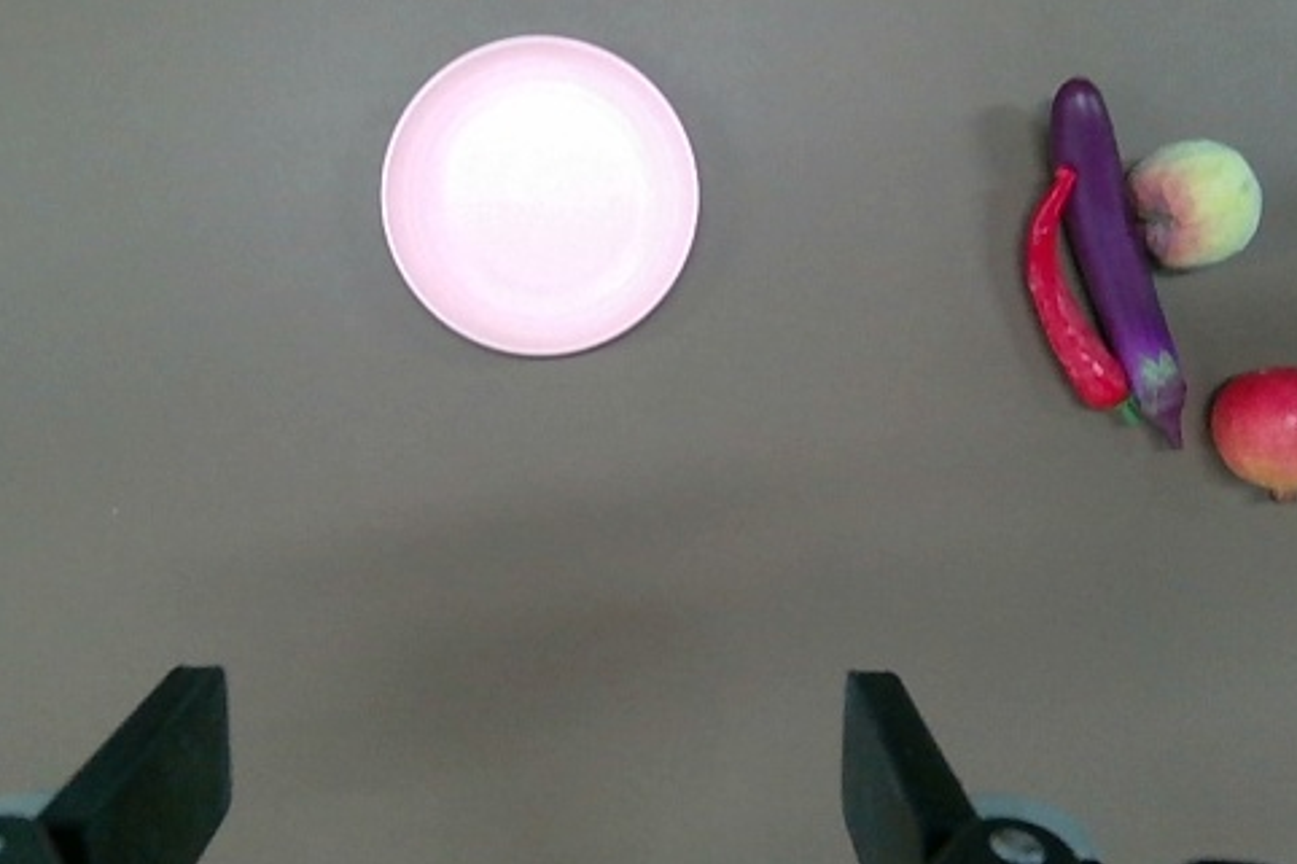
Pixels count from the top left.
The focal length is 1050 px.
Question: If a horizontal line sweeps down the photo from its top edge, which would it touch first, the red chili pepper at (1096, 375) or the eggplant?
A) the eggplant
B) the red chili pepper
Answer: A

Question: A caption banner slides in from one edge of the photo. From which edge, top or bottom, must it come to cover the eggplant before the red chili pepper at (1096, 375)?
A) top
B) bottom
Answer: A

